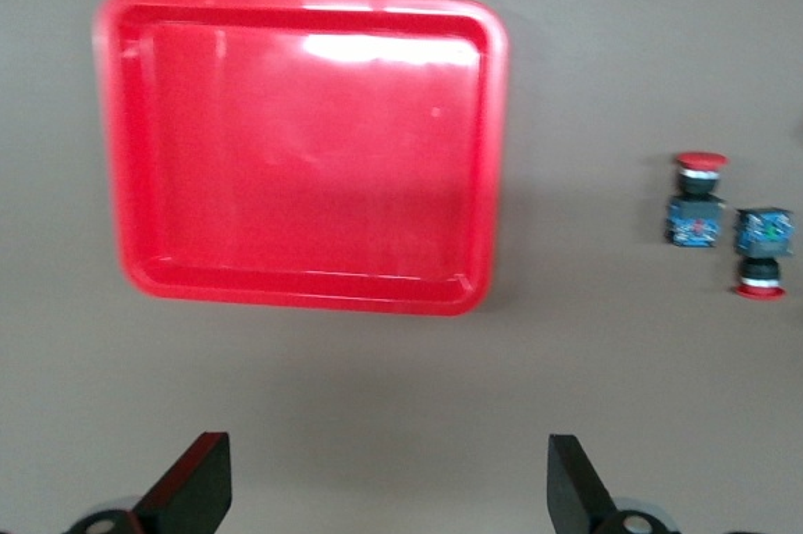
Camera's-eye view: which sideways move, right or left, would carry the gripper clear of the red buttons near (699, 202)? left
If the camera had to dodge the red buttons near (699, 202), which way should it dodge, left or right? left
